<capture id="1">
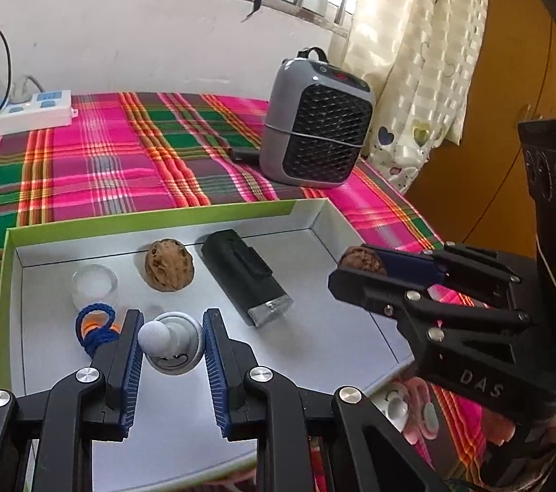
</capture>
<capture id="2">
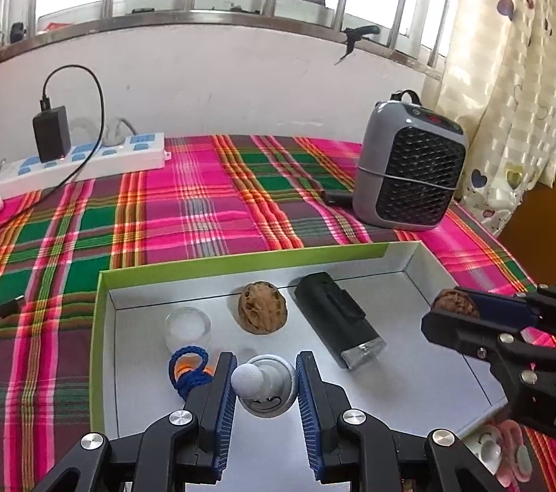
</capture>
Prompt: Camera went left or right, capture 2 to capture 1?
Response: right

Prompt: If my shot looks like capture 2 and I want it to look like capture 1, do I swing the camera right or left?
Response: right

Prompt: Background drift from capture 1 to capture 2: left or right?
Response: right

